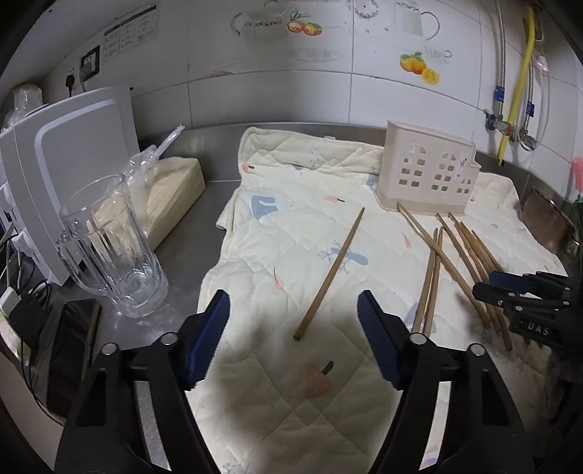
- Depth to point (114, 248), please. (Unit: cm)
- It's roughly 16.5 centimeters from the lens.
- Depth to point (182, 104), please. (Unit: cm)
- It's roughly 37.5 centimeters from the lens.
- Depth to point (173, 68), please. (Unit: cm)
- It's roughly 32.0 centimeters from the lens.
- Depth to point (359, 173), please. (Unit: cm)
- It's roughly 41.7 centimeters from the lens.
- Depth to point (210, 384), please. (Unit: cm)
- It's roughly 14.0 centimeters from the lens.
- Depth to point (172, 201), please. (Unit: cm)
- It's roughly 30.4 centimeters from the lens.
